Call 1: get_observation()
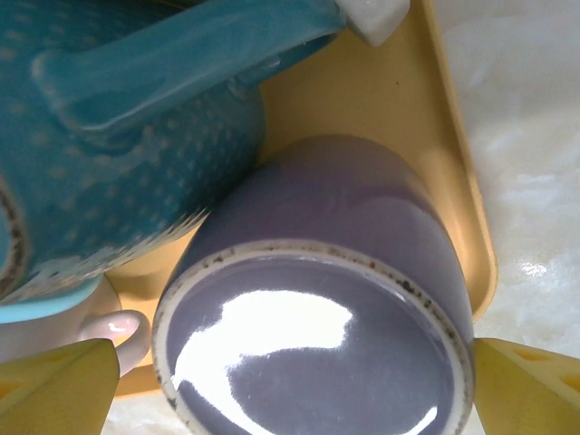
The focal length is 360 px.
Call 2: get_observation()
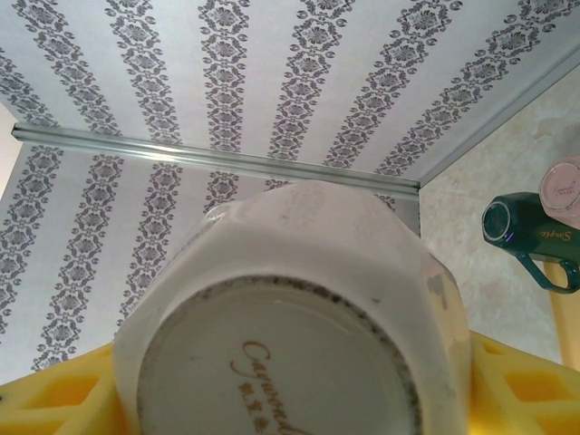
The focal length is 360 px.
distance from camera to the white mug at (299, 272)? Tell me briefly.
Roughly 6.0 centimeters from the viewpoint.
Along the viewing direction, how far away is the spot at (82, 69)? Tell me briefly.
62.3 centimeters from the camera.
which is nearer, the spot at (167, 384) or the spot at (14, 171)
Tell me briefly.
Looks like the spot at (167, 384).
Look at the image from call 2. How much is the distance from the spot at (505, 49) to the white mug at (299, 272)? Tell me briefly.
I get 59.9 centimeters.
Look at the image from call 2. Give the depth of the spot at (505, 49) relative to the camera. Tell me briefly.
Estimated at 50.6 centimeters.
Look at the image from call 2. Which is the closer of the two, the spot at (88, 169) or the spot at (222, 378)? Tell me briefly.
The spot at (222, 378) is closer.
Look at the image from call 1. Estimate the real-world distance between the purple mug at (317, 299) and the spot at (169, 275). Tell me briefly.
The distance is about 13.1 centimeters.
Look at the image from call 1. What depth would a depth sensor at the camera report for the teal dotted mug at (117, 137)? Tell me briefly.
That's 6.9 centimeters.
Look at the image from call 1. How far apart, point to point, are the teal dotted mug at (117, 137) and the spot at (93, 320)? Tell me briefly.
The distance is about 13.7 centimeters.
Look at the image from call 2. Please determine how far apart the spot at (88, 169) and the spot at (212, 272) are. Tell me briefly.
Roughly 87.9 centimeters.
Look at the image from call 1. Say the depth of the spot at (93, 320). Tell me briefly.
It's 17.2 centimeters away.
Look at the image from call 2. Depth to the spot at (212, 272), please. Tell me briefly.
Roughly 6.2 centimeters.
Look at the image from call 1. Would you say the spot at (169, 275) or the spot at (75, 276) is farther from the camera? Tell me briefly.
That's the spot at (169, 275).
